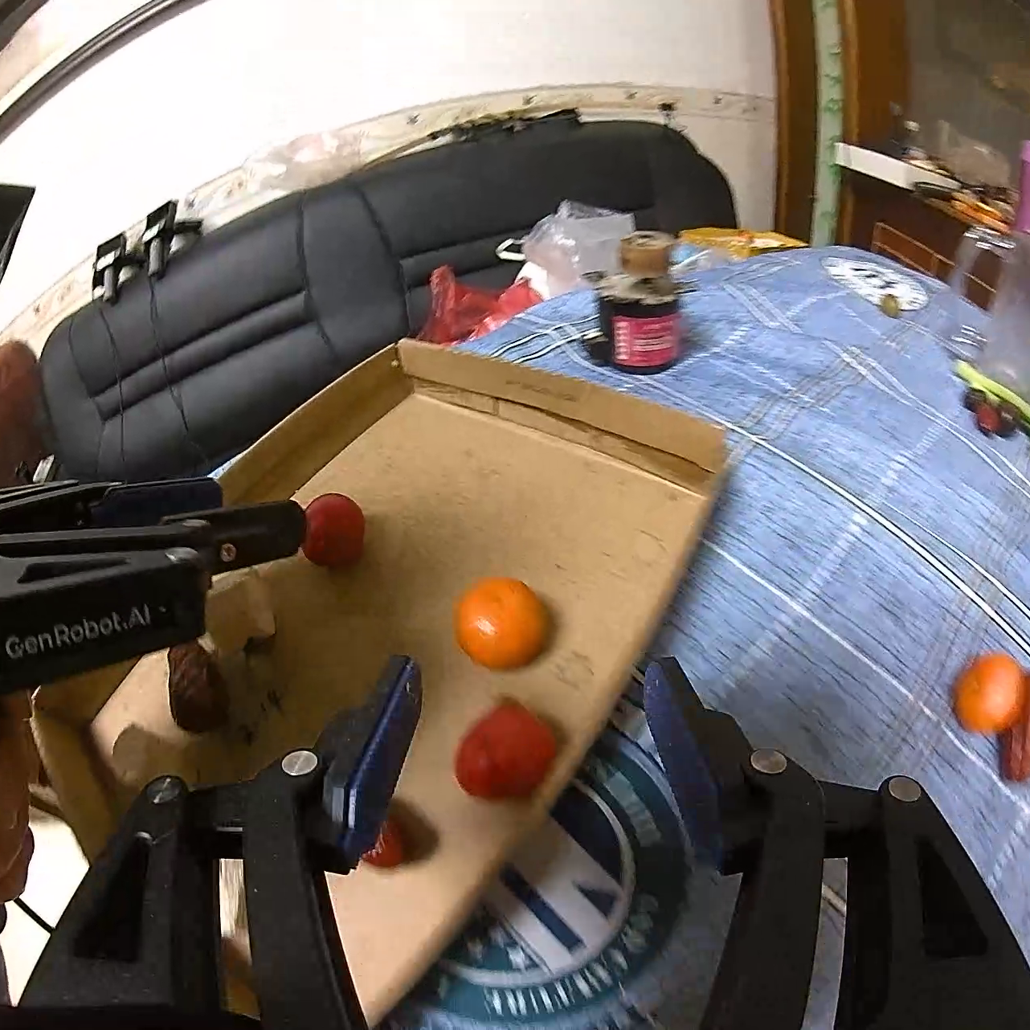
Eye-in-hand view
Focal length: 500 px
Input: Would the small orange at (x=500, y=618) go between two walls 1.7 centimetres apart? (Y/N)
Output: N
Input: Depth check: which is nearer the camera, the small orange at (x=500, y=618) or the small red fruit at (x=389, y=850)? Answer in a sentence.
Output: Checking the small orange at (x=500, y=618) against the small red fruit at (x=389, y=850), the one with less depth is the small red fruit.
